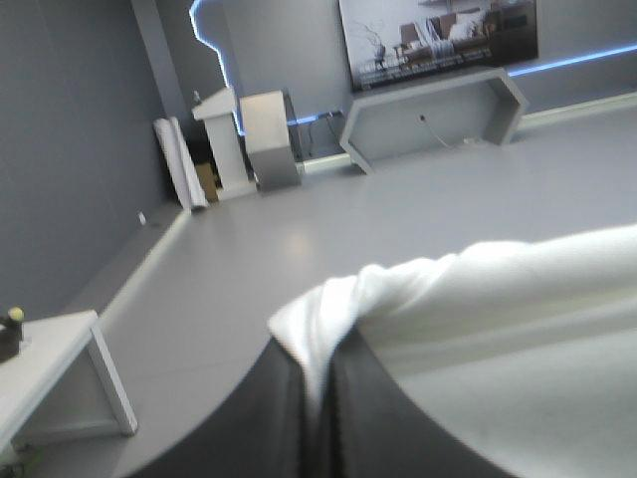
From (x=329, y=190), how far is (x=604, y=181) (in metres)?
2.273

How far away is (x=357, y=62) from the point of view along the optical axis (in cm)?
529.5

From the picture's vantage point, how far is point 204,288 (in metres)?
3.357

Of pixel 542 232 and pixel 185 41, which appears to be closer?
pixel 542 232

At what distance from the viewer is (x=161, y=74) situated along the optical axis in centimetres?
564.8

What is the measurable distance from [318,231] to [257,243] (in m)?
0.508

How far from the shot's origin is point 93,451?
2111 millimetres

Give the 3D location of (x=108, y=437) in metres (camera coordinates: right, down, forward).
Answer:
(-0.895, 0.974, 2.167)

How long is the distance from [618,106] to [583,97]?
0.344m

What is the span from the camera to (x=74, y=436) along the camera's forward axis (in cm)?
218.2

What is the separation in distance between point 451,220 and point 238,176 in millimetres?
2922

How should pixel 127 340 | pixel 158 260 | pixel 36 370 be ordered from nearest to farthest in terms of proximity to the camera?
pixel 36 370 → pixel 127 340 → pixel 158 260

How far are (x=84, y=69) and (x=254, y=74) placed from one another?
6.406ft

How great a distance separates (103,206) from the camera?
3905 millimetres

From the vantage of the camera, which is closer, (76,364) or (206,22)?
(76,364)

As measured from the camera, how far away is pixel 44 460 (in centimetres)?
213.9

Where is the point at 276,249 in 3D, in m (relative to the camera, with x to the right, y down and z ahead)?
(-0.290, 0.264, 3.697)

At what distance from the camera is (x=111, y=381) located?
210.8 centimetres

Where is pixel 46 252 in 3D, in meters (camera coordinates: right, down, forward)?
(-1.663, 0.236, 3.081)

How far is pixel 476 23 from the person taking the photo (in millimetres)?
5104

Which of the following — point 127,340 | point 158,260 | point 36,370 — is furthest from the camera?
point 158,260

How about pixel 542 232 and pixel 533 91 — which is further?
pixel 533 91

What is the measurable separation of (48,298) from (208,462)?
3.406 m
